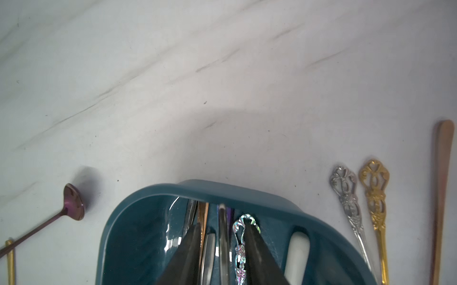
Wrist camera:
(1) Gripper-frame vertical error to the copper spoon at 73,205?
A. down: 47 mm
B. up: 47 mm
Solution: A.
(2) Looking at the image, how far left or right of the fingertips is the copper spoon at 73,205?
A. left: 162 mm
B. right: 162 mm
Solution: A.
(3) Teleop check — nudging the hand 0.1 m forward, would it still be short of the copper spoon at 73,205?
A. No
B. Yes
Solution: A.
